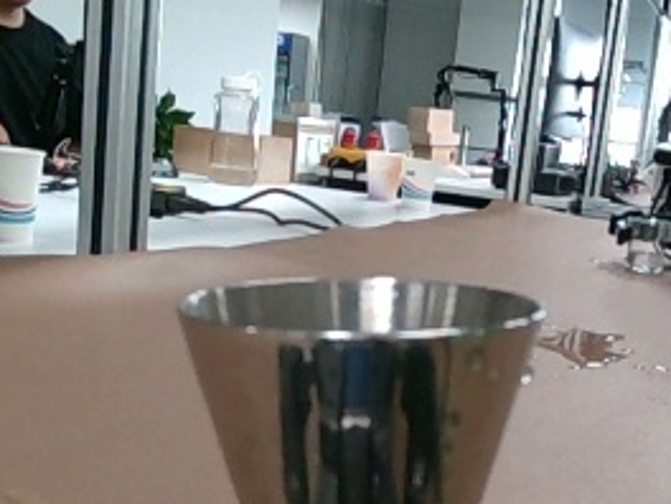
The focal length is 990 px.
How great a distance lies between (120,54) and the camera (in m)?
0.75

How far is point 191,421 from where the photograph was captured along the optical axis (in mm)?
444

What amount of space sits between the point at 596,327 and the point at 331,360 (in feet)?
2.27

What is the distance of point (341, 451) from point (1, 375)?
0.41 meters

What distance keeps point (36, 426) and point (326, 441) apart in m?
0.34

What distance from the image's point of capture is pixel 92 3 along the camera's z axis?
0.75m

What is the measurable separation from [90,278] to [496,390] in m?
0.65

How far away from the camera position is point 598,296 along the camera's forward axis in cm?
91.0

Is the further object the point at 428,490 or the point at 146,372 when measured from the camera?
the point at 146,372

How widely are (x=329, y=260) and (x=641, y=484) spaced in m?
0.58

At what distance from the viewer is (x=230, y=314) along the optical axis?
125 mm

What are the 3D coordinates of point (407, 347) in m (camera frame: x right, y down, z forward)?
(0.008, 0.010, 0.102)

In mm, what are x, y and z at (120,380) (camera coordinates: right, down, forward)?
(-105, 64, 492)

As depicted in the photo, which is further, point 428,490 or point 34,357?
point 34,357

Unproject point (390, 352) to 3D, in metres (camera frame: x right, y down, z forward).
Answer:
(0.006, 0.011, 0.102)

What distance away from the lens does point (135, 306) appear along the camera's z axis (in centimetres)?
65.4

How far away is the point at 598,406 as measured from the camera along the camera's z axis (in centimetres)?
52.8

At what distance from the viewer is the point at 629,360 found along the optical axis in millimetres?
646

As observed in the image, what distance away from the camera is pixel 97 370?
509mm
